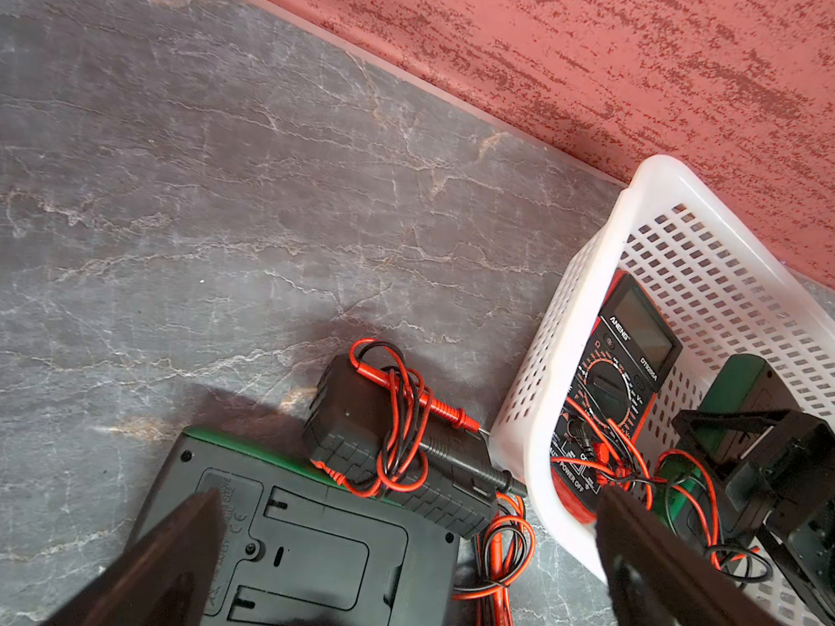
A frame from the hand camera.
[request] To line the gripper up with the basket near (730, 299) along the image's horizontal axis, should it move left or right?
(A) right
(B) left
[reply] (A)
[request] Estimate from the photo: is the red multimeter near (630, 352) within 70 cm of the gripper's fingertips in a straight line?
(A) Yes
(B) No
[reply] (A)
